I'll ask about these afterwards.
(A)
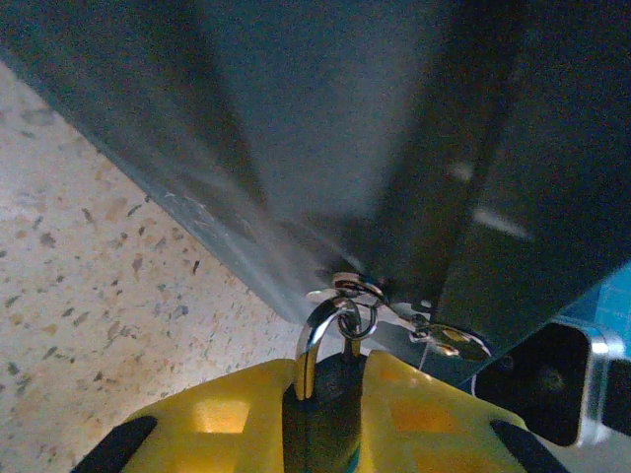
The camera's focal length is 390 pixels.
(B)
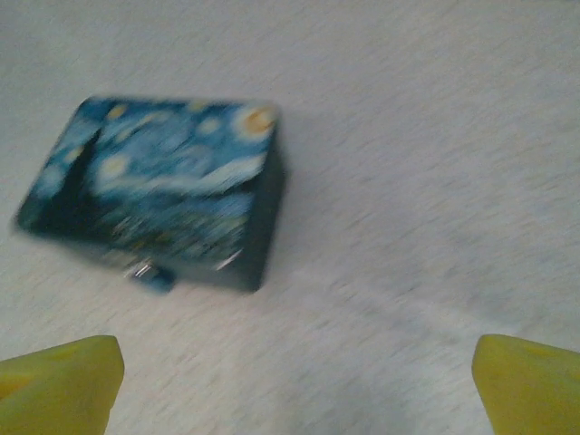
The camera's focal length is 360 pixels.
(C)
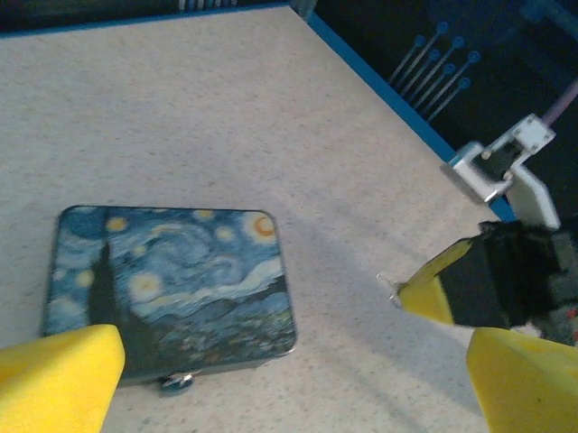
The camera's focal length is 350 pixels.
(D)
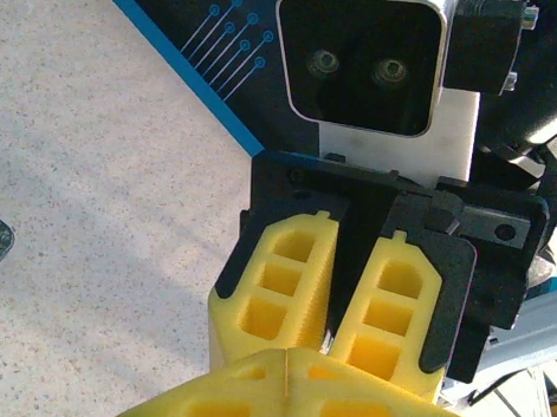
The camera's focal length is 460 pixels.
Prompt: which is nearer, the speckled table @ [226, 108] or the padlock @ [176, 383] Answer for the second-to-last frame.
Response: the padlock

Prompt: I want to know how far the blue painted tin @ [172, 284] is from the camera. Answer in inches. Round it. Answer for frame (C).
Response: approx. 10 in

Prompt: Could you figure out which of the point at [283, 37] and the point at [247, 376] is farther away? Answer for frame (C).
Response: the point at [283, 37]

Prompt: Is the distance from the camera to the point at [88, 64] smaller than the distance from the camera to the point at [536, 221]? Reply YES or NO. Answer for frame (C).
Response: NO

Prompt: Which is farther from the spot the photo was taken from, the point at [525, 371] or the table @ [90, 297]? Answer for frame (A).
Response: the point at [525, 371]

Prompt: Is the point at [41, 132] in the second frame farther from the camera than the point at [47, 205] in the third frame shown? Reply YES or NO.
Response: YES

